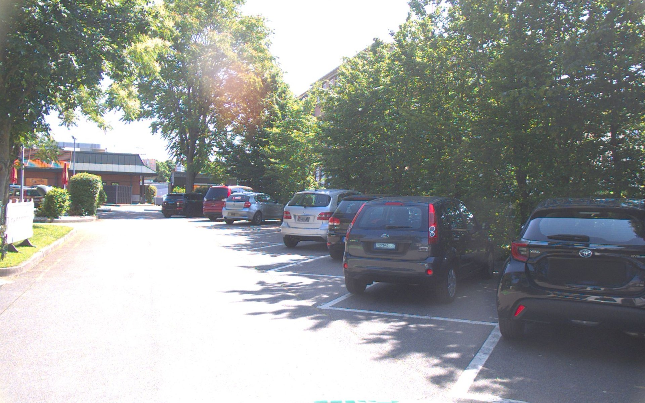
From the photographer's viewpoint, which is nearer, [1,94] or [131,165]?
[1,94]

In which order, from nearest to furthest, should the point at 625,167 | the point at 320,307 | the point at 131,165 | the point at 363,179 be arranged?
1. the point at 320,307
2. the point at 625,167
3. the point at 363,179
4. the point at 131,165

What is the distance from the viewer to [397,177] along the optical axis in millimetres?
17693

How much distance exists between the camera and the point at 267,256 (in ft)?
43.4

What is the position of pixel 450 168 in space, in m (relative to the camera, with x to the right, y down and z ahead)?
(3.25, -0.76, 14.37)

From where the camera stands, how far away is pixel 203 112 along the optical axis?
4278 cm

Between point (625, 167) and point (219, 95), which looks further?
point (219, 95)

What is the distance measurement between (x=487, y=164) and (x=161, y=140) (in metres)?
37.1

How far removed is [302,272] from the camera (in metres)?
10.6

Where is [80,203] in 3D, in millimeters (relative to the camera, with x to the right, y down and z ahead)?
(-12520, 260, 27419)

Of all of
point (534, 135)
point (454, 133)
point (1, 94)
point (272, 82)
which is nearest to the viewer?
point (534, 135)

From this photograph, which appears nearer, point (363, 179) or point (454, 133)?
point (454, 133)

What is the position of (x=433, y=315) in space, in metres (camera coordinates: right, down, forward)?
(1.37, 1.44, 7.00)

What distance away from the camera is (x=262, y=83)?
3617 centimetres

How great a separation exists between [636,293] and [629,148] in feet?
20.2

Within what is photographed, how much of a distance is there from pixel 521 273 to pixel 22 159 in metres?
14.2

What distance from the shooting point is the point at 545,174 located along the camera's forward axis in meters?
11.1

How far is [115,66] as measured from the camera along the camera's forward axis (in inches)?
559

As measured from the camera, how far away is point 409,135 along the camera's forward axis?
45.6 ft

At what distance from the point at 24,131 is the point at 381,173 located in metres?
9.95

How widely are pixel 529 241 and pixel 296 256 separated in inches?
328

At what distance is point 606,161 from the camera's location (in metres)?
10.3

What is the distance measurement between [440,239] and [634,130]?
16.8 feet
